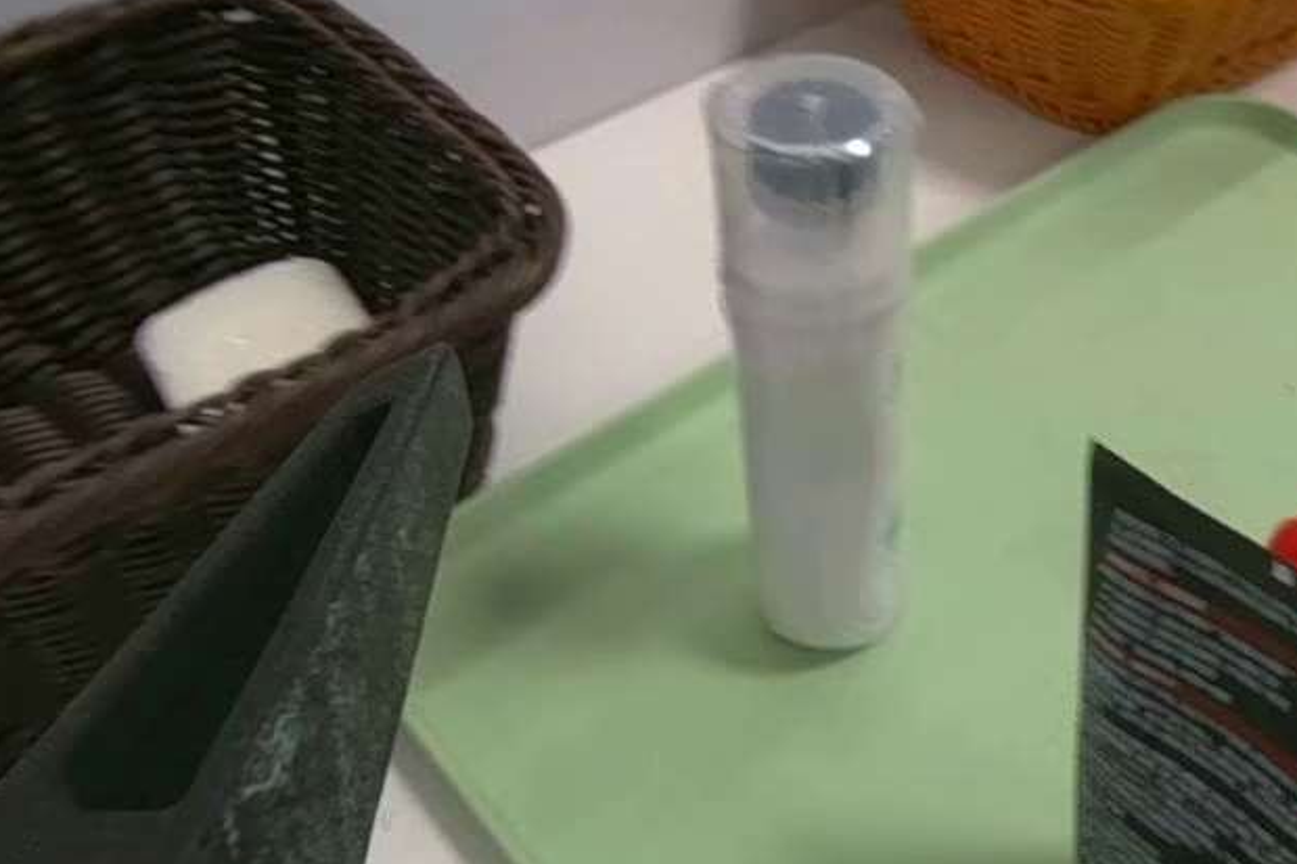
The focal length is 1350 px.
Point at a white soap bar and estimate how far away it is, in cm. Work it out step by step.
Location: (279, 310)
Endpoints: (146, 367), (346, 283)
Size in the image = √((346 - 146)² + (367 - 283)²) = 217 px
Actual size ≈ 6.0 cm
Distance from the camera = focal length · actual size / size in the image = 1350 · 6.0 / 217 = 37.3 cm
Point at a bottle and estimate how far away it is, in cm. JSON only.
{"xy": [808, 116], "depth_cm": 25.2}
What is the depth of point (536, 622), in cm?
35.5
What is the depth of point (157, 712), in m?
0.080
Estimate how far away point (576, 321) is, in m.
0.449
